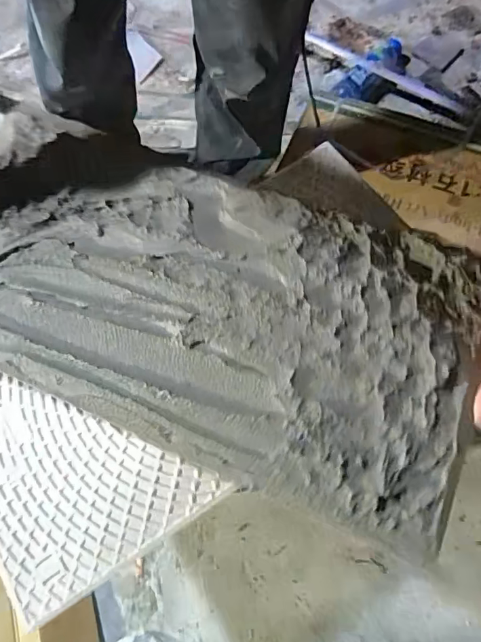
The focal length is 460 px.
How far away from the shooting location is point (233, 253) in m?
0.474

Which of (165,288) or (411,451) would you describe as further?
(165,288)

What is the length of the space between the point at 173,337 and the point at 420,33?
3.863 feet

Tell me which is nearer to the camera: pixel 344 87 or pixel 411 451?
pixel 411 451

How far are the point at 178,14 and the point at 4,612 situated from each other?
4.623 feet

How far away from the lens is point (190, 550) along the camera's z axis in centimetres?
81.4

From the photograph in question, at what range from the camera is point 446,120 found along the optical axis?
110.1 cm

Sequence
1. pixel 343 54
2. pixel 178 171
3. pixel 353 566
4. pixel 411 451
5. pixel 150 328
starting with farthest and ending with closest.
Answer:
1. pixel 343 54
2. pixel 353 566
3. pixel 178 171
4. pixel 150 328
5. pixel 411 451

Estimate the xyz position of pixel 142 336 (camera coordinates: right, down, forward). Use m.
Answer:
(-0.099, 0.016, 0.450)

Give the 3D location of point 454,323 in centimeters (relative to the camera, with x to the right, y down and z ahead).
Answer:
(20.3, 0.4, 44.5)

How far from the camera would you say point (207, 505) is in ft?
1.548

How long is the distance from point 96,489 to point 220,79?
1.813ft

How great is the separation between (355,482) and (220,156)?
0.596 metres

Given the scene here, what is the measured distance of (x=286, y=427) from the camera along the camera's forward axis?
0.408 meters

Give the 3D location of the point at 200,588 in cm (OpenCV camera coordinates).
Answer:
(-7.3, 47.9, 79.2)

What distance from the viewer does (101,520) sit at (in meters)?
0.475

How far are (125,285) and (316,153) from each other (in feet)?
1.084

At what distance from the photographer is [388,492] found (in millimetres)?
386

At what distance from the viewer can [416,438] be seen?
15.91 inches

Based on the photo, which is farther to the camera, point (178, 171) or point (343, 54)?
point (343, 54)

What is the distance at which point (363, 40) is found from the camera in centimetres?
122.1

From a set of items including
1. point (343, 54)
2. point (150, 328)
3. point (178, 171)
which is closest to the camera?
point (150, 328)

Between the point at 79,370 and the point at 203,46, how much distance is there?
0.446 metres
